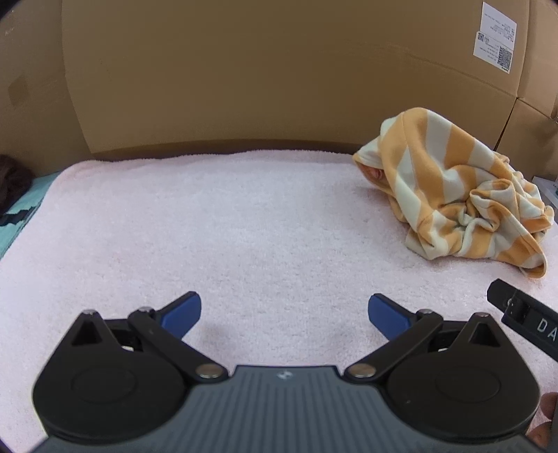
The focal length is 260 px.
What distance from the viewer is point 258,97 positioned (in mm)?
300

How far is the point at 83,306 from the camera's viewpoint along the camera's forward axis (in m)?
0.16

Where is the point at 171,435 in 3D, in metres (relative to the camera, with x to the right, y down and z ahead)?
(-0.023, 0.040, 0.037)

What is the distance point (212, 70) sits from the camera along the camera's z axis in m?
0.27

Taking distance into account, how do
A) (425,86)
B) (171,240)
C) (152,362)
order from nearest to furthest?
1. (152,362)
2. (171,240)
3. (425,86)

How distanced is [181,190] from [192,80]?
0.15 m

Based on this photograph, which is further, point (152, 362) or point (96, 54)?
point (96, 54)

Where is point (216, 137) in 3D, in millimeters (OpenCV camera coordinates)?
(-99, -138, 346)

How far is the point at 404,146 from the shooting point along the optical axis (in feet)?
0.62

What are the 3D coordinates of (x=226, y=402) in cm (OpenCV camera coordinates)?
(-1.4, 3.8, 5.0)

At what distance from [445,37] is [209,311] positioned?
0.38m

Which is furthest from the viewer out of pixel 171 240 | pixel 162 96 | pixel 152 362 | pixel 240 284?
pixel 162 96

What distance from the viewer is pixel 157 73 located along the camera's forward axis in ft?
0.89

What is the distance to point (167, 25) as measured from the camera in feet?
0.74

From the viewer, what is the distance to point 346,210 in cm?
24.0

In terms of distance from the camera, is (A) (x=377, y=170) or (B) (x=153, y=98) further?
(B) (x=153, y=98)

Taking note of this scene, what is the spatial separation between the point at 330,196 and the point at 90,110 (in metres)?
0.41

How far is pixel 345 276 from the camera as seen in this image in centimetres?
18.4

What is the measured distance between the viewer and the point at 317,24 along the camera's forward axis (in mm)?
225

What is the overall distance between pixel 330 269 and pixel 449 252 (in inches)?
3.87

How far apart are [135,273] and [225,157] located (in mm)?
195

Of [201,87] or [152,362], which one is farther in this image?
[201,87]

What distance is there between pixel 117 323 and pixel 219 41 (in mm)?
313
